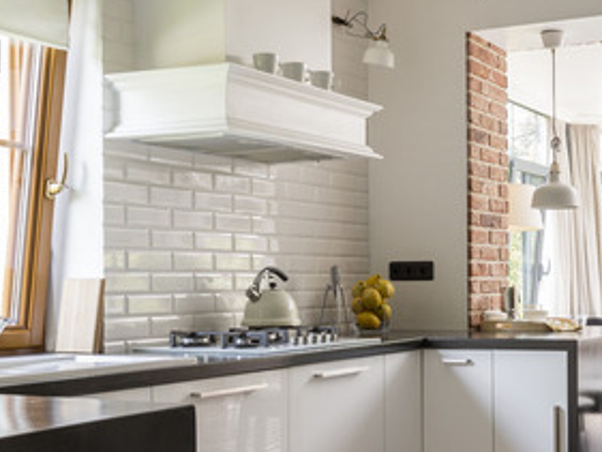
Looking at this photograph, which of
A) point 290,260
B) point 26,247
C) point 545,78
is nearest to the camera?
point 26,247

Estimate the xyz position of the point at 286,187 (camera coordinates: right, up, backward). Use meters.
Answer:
(-0.05, 0.16, -4.34)

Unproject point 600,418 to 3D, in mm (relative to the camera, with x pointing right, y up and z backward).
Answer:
(1199, -776, -3961)

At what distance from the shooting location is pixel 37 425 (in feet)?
5.10

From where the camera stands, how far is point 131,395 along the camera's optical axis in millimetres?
2740

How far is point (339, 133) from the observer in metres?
3.99

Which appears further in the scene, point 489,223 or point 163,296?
point 489,223

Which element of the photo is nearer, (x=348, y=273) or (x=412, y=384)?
(x=412, y=384)

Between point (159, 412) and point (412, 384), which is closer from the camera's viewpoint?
point (159, 412)

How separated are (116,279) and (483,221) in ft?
6.32

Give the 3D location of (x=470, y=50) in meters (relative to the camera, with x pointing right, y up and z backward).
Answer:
(0.78, 0.81, -4.69)

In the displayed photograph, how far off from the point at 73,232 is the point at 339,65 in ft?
5.49

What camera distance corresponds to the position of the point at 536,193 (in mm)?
5355

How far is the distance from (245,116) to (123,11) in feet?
1.91

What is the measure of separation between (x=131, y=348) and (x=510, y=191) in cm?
229

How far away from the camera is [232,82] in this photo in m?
3.40

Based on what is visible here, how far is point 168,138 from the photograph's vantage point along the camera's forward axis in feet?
11.5

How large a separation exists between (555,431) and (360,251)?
1493 mm

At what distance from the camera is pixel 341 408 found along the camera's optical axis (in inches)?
139

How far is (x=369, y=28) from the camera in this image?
16.2 feet

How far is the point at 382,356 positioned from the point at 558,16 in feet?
5.85

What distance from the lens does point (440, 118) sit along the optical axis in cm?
473

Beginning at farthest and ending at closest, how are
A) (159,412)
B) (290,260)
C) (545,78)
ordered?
(545,78) > (290,260) > (159,412)
